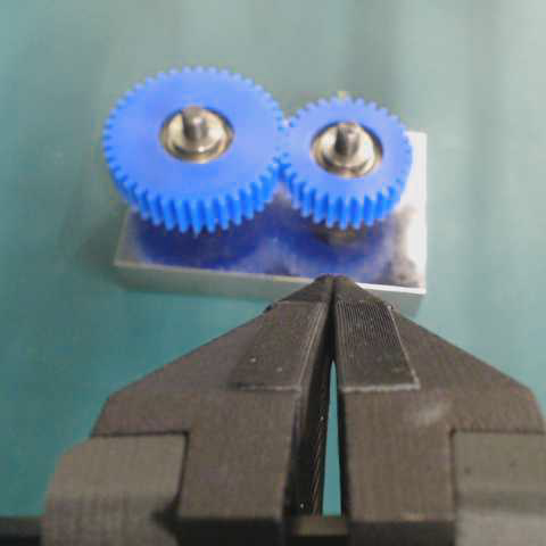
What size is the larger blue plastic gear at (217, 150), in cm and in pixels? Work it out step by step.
Physical span: about 7.7 cm
Edges: (104, 150), (279, 150)
Span in the image = 279 - 104 = 175 px
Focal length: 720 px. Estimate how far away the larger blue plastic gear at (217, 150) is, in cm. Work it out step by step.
Depth = focal length * physical span / span in the image = 720 * 7.7 / 175 = 31.7 cm
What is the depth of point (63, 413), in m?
0.321
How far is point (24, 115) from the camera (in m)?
0.405
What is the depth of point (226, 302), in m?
0.355
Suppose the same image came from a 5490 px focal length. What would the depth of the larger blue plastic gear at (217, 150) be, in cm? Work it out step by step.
Depth = focal length * physical span / span in the image = 5490 * 7.7 / 175 = 241.6 cm
